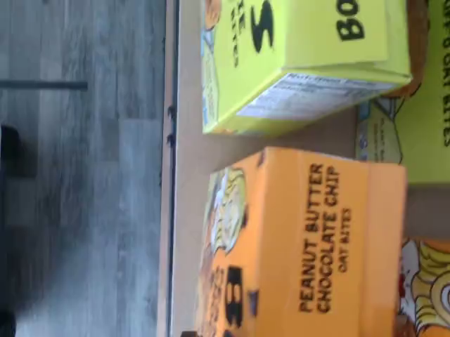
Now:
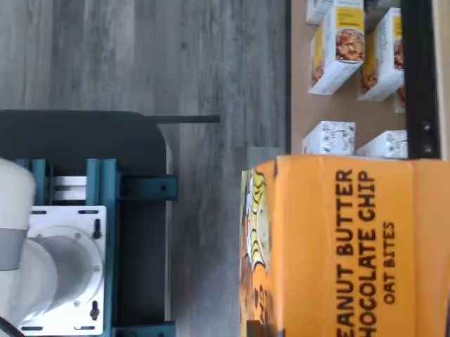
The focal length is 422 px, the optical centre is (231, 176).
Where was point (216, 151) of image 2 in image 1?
[82, 122]
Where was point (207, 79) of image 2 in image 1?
[73, 40]
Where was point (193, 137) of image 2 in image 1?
[55, 105]
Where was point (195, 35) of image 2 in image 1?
out of view
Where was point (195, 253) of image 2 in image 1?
[56, 234]
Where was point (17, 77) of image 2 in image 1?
out of view
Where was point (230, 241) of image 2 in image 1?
[97, 221]
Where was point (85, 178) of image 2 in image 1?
out of view
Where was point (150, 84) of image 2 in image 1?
[5, 43]
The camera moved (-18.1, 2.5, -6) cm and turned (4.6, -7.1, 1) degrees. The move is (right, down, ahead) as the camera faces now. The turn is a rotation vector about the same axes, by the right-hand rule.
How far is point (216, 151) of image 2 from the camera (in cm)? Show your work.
In image 1: (82, 122)
Lens distortion: small
Without the rotation = (82, 122) rotated by (-4.6, 7.1, -1) degrees = (139, 160)
Parallax in x = 139 - 216 = -77 px
Pixels from centre = 139 - 231 = -92 px
Depth = (focal length * move right - pixels from centre * move ahead) / parallax = (422 * (-18.1) - (-92) * (-6)) / (-77) = (-7638.2 - 552) / (-77) = -8190.2 / (-77) = 106.4 cm
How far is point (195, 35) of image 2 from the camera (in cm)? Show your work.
In image 1: out of view, so can't triangulate
Depth ~ 112.5 cm
